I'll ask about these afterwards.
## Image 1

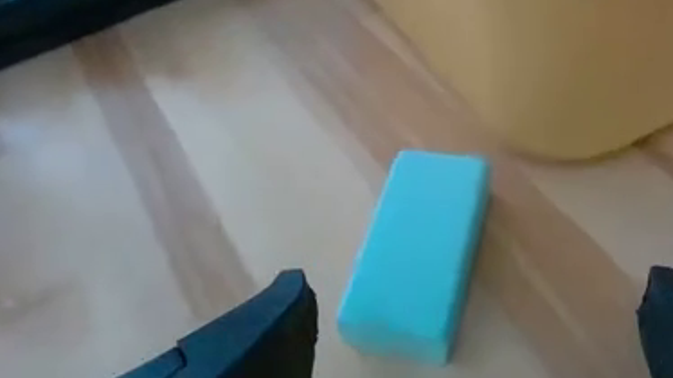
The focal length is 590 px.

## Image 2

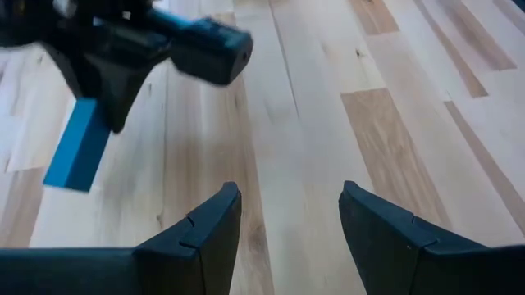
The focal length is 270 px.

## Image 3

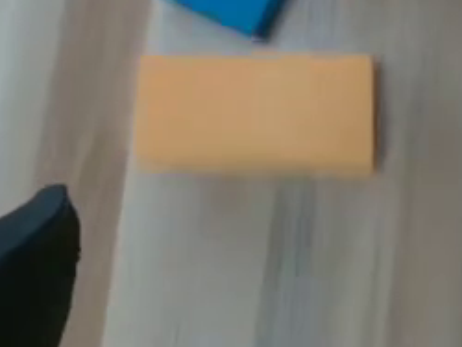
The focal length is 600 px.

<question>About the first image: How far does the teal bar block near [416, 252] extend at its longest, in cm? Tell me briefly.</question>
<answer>I'd say 6.0 centimetres.</answer>
